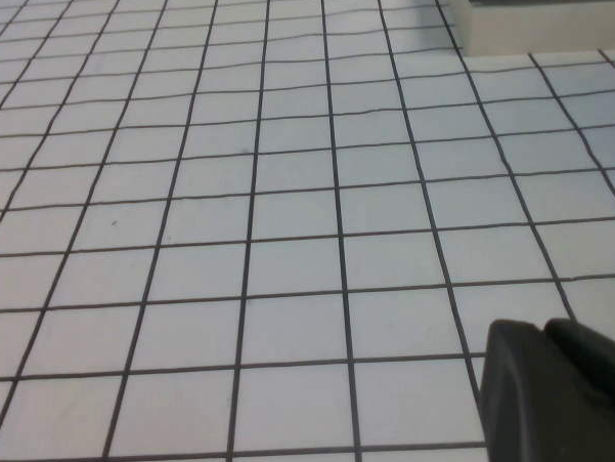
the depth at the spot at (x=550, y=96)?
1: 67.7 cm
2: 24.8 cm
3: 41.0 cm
3

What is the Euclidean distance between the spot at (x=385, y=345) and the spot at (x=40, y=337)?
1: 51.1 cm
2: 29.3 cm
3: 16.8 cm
3

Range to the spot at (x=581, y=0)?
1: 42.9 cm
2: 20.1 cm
1

